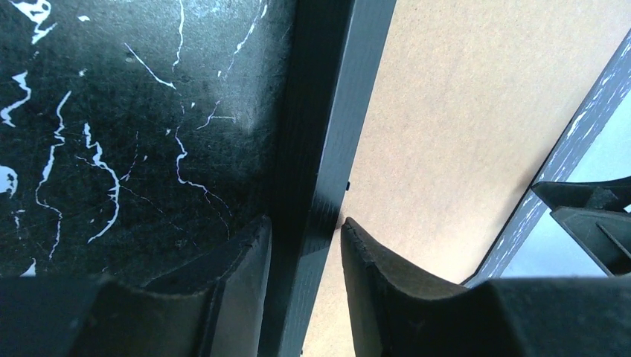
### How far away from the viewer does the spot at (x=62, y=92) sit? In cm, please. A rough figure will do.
around 8 centimeters

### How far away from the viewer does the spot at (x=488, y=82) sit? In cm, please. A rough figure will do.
around 18 centimeters

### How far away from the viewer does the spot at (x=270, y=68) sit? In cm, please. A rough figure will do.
around 11 centimeters

